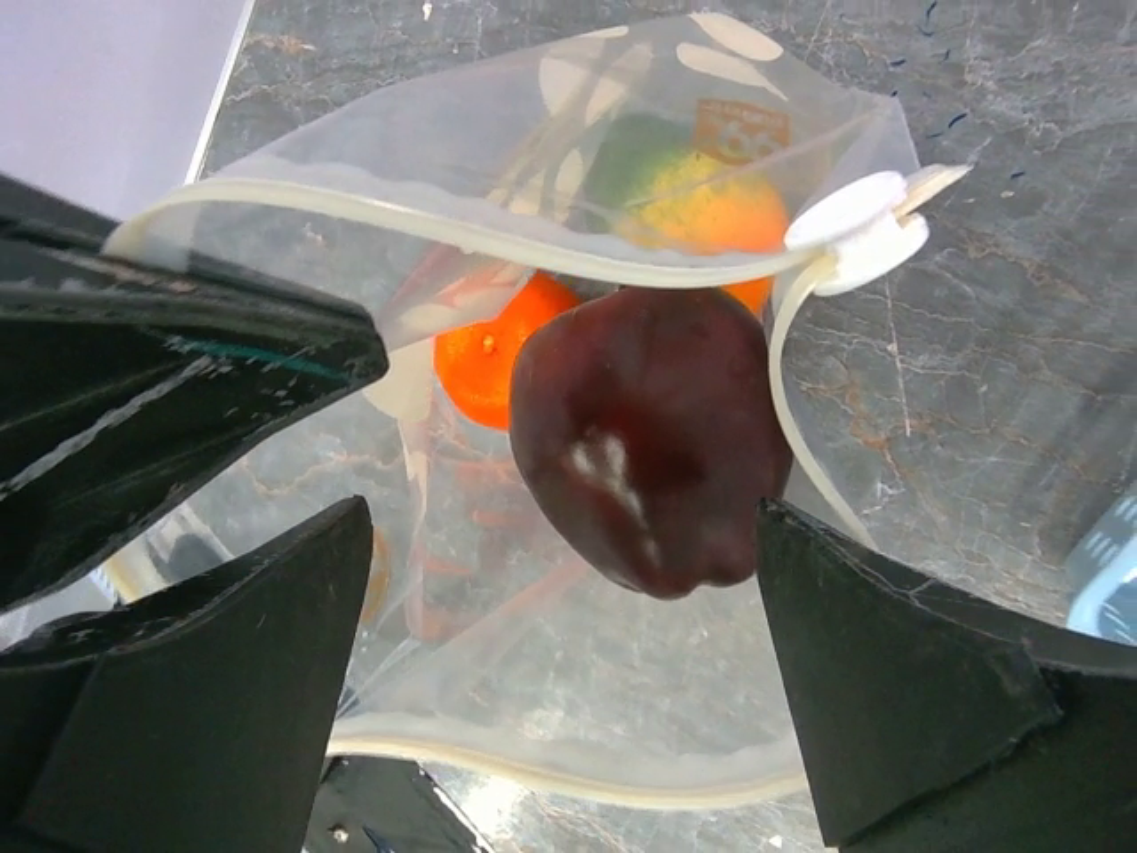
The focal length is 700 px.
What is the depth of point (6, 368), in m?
0.099
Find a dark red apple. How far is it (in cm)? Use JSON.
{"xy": [645, 434], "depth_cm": 17.0}
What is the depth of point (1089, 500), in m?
0.249
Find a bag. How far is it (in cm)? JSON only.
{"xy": [668, 679], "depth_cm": 32.8}
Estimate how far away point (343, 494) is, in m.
0.430
